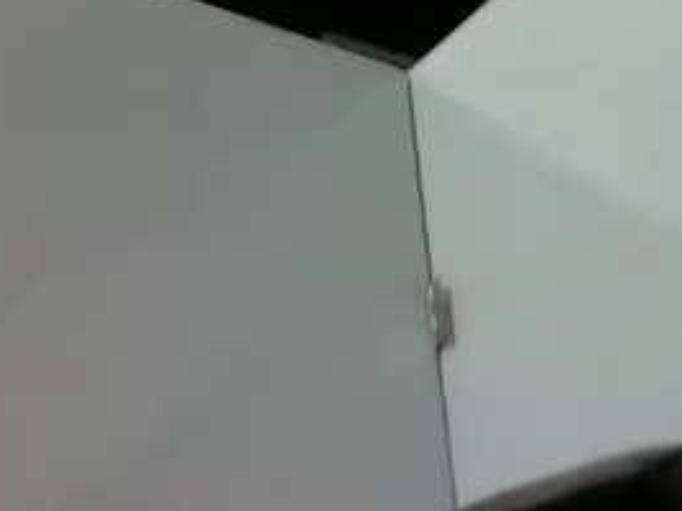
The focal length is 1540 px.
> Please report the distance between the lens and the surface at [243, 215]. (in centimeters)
Estimated at 89.7cm.
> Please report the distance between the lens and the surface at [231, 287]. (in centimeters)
Estimated at 86.7cm.
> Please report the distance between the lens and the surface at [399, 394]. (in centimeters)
Estimated at 89.5cm.
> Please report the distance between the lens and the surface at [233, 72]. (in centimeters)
Estimated at 95.0cm.
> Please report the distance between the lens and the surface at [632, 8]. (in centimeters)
Estimated at 84.2cm.
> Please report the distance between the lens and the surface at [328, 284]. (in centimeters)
Estimated at 90.6cm.
